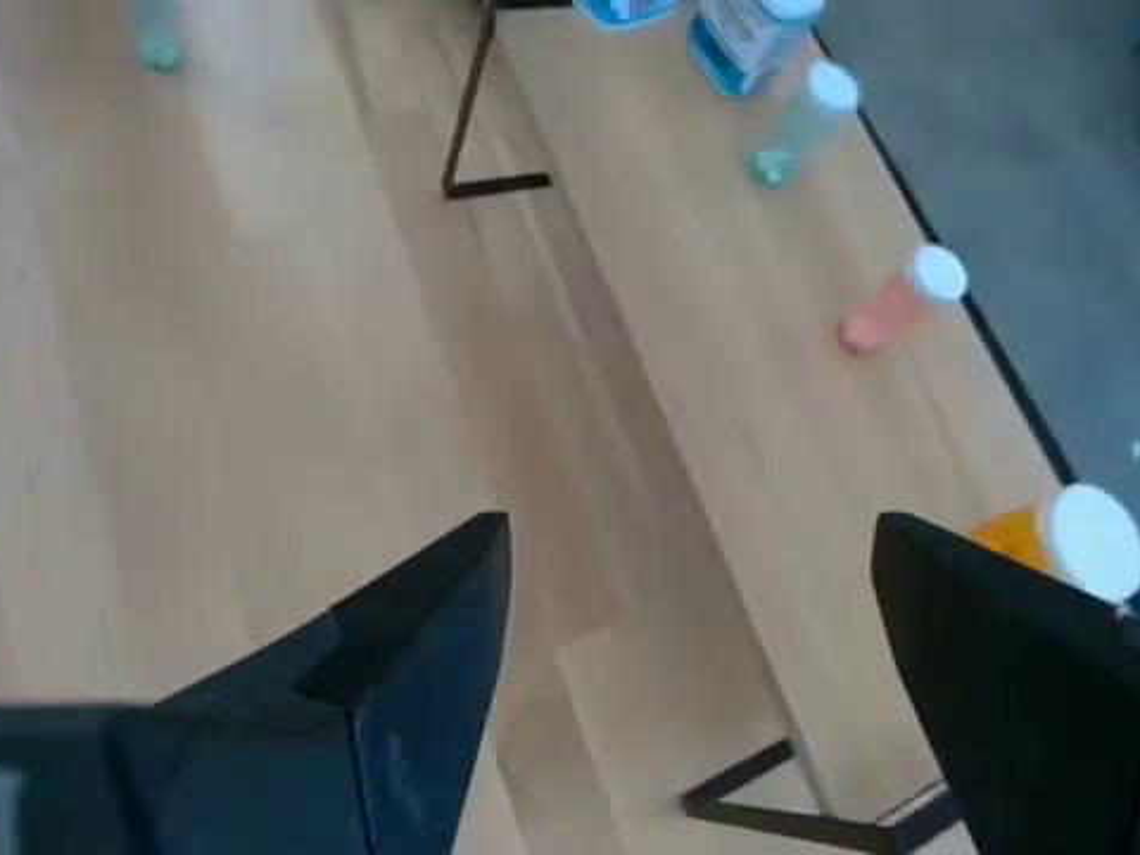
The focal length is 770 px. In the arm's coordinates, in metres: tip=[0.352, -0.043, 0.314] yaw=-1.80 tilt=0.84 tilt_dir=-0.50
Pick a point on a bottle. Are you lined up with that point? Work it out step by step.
Bottle: pixel (929, 286)
Spot straight below the gripper: (439, 711)
Error right in the picture ≈ 0.167 m
Error up in the picture ≈ 0.159 m
Picture right, in the arm's axes = (cos(yaw), sin(yaw)) = (cos(-1.80), sin(-1.80)) = (-0.227, -0.974)
Picture up, in the arm's axes = (-sin(yaw), cos(yaw)) = (0.974, -0.227)
Move = error right · picture right + error up · picture up = 0.167 · (-0.227, -0.974) + 0.159 · (0.974, -0.227) = (0.117, -0.199) m
New position = tip + move = (0.352, -0.043) + (0.117, -0.199) = (0.469, -0.242) m
Distance to move = √(0.117² + (-0.199)²) = 0.231 m
Lined up (within 0.02 m)? 0.231 ≥ 0.02, so no
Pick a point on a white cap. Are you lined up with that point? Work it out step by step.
White cap: pixel (1088, 530)
Spot straight below the gripper: (439, 711)
Error right in the picture ≈ 0.218 m
Error up in the picture ≈ 0.056 m
Picture right, in the arm's axes = (cos(yaw), sin(yaw)) = (cos(-1.80), sin(-1.80)) = (-0.227, -0.974)
Picture up, in the arm's axes = (-sin(yaw), cos(yaw)) = (0.974, -0.227)
Move = error right · picture right + error up · picture up = 0.218 · (-0.227, -0.974) + 0.056 · (0.974, -0.227) = (0.005, -0.225) m
New position = tip + move = (0.352, -0.043) + (0.005, -0.225) = (0.357, -0.268) m
Distance to move = √(0.005² + (-0.225)²) = 0.225 m
Lined up (within 0.02 m)? 0.225 ≥ 0.02, so no
